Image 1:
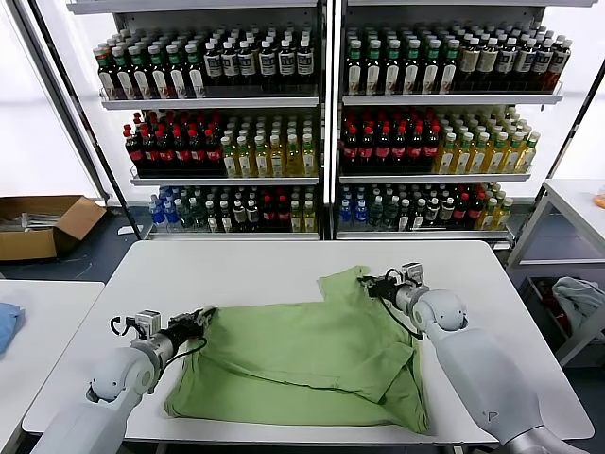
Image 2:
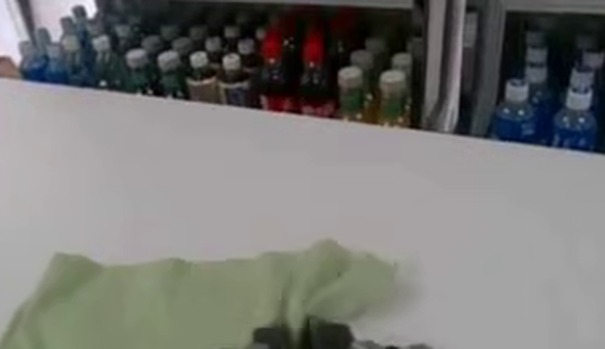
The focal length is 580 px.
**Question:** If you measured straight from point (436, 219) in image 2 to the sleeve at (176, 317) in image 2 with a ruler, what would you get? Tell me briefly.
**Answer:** They're about 5.0 inches apart.

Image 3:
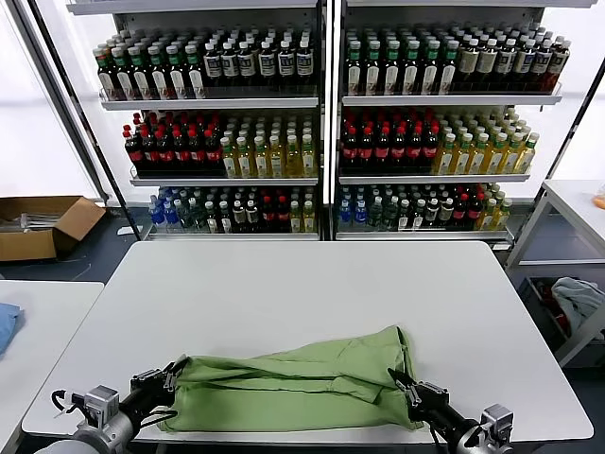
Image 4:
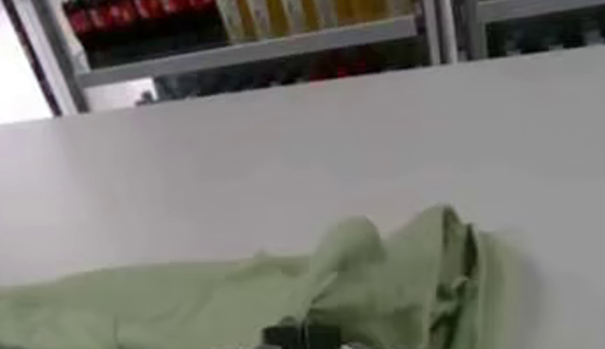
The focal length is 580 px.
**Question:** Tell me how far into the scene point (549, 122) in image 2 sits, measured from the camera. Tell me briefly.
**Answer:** About 33.8 inches from the camera.

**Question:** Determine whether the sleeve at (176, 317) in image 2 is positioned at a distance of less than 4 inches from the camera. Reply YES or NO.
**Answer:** NO

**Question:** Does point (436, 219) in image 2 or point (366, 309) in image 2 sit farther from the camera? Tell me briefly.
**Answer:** Looks like point (436, 219) in image 2.

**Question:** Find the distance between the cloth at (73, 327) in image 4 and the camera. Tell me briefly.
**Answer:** The camera is 13.4 inches from the cloth at (73, 327) in image 4.

